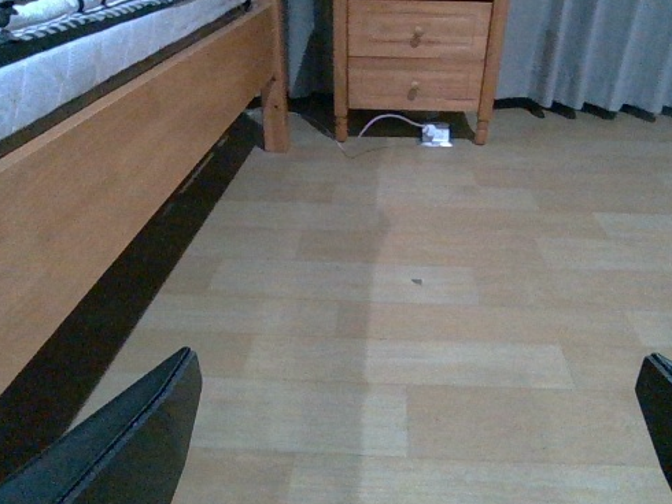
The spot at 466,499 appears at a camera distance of 24.8in.
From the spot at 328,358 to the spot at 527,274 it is 17.1in.
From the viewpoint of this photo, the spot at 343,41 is 59.4in away.
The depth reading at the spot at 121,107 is 26.4in.
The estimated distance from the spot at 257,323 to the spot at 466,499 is 17.7in.
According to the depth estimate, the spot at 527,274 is 40.5in from the camera.
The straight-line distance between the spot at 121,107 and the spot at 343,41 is 38.2in.
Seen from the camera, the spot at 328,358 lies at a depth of 33.6in.
